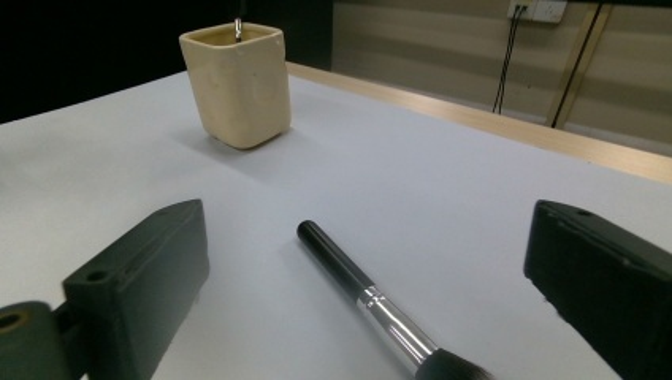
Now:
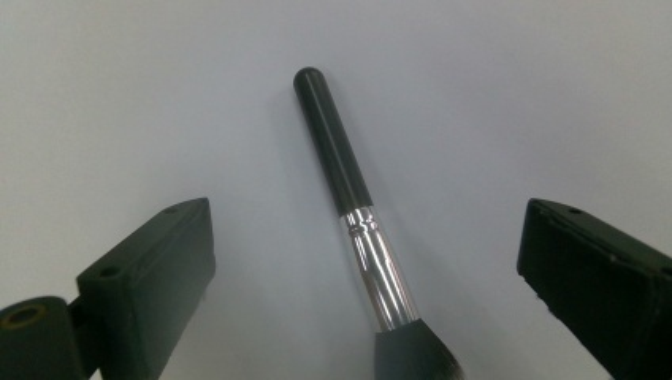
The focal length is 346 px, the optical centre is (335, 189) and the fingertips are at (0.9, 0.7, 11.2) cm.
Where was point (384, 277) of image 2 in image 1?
[402, 325]
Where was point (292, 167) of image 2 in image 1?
[306, 286]
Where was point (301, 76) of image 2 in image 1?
[301, 227]
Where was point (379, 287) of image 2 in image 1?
[401, 333]
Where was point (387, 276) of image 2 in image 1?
[405, 324]
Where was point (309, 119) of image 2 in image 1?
[314, 248]
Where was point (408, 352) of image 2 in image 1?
[437, 371]
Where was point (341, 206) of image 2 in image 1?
[354, 292]
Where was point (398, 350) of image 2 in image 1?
[429, 372]
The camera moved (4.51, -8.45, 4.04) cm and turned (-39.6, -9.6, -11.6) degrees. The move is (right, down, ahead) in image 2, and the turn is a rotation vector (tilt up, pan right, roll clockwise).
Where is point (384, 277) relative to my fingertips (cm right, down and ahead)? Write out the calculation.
Same point in image 1: (402, 325)
Lens distortion: small
With the camera's turn undone = (402, 325) rotated by (39.6, 9.6, 11.6) degrees = (459, 95)
Shift in y = 95 - 277 = -182 px
Pixels from centre = 95 - 189 = -94 px
Depth = (focal length * move down - pixels from centre * move ahead) / shift = (346 * (-8.45) - (-94) * 4.04) / (-182) = (-2923.7 - (-379.76)) / (-182) = -2543.94 / (-182) = 14.0 cm
Right of the camera = (x - centre x) * depth / focal length = (384 - 335) * 14.0 / 346 = 2.0 cm
Down from the camera = (y - centre y) * depth / focal length = (277 - 189) * 14.0 / 346 = 3.6 cm
Offset = (right, down, depth) - fingertips = (2.0, 3.6, 14.0) - (0.9, 0.7, 11.2) = (1.1, 2.9, 2.8) cm
Between the fingers? no
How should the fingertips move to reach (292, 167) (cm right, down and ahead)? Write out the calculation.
Same point in image 1: (306, 286)
Lens distortion: small
With the camera's turn undone = (306, 286) rotated by (39.6, 9.6, 11.6) degrees = (372, 34)
Shift in y = 34 - 167 = -133 px
Pixels from centre = 34 - 189 = -155 px
Depth = (focal length * move down - pixels from centre * move ahead) / shift = (346 * (-8.45) - (-155) * 4.04) / (-133) = (-2923.7 - (-626.2)) / (-133) = -2297.5 / (-133) = 17.3 cm
Right of the camera = (x - centre x) * depth / focal length = (292 - 335) * 17.3 / 346 = -2.1 cm
Down from the camera = (y - centre y) * depth / focal length = (167 - 189) * 17.3 / 346 = -1.1 cm
Offset = (right, down, depth) - fingertips = (-2.1, -1.1, 17.3) - (0.9, 0.7, 11.2) = (-3.0, -1.8, 6.1) cm
Between the fingers? no
